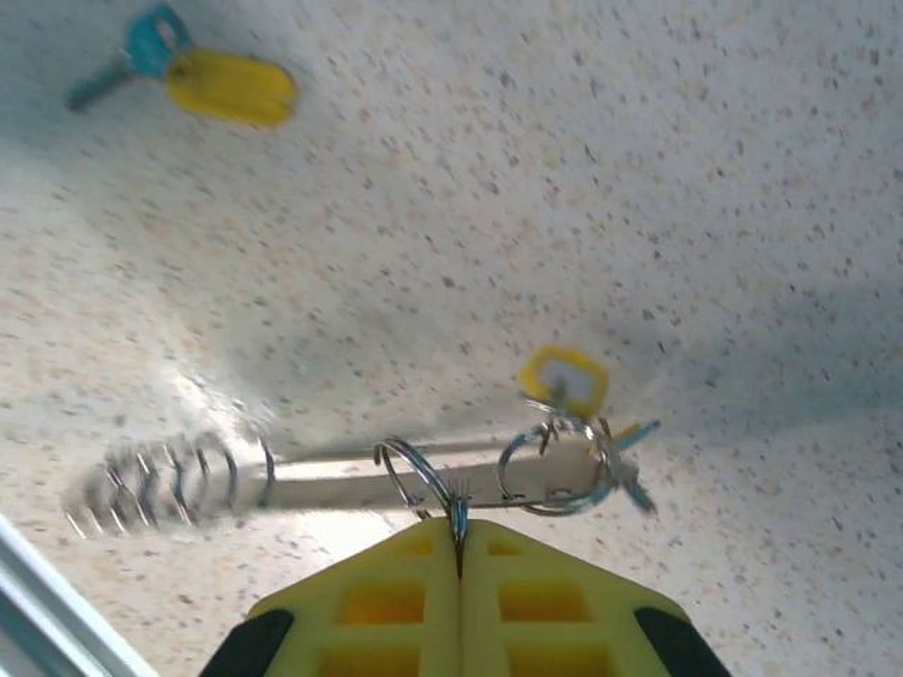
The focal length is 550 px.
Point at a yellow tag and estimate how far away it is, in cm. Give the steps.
Location: (220, 85)
Endpoints: (169, 74), (296, 102)
Size in the image = sqrt((296 - 169)^2 + (102 - 74)^2) = 130 px
Actual size: about 5.0 cm
Distance = focal length * actual size / size in the image = 550 * 5.0 / 130 = 21.2 cm
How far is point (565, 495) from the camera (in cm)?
19.4
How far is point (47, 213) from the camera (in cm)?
21.1
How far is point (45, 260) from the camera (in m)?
0.212
